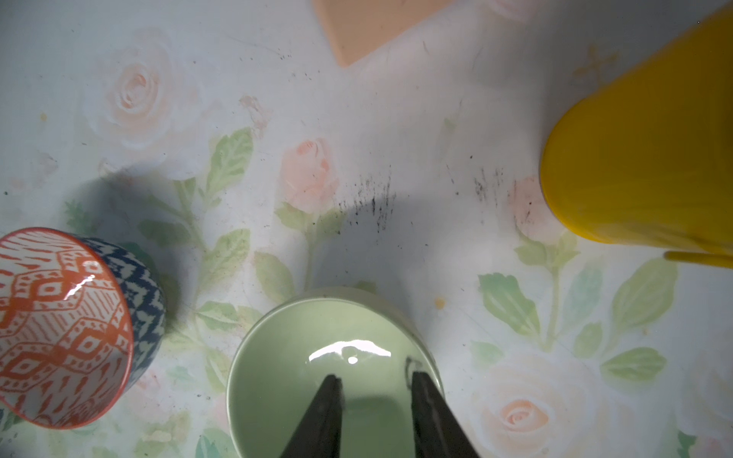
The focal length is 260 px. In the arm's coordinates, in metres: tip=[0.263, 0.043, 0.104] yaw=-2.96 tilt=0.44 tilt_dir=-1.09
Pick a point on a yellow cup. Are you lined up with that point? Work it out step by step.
Yellow cup: at (637, 166)
Spot straight below the gripper: (388, 304)
Offset right in the image ~ 0.102 m
Offset up in the image ~ 0.078 m
Image right, in the arm's axes = (cos(yaw), sin(yaw)) = (cos(-2.96), sin(-2.96)) = (-0.984, -0.181)
Image up, in the arm's axes = (-sin(yaw), cos(yaw)) = (0.181, -0.984)
Move = offset right * image right + offset up * image up = 0.102 * (-0.984, -0.181) + 0.078 * (0.181, -0.984) = (-0.086, -0.095) m
Goal = tip + move = (0.263, 0.043) + (-0.086, -0.095) = (0.177, -0.052) m
Length of the move = sqrt((-0.086)**2 + (-0.095)**2) = 0.128 m
Lined up (within 0.02 m)? 0.128 >= 0.02, so no
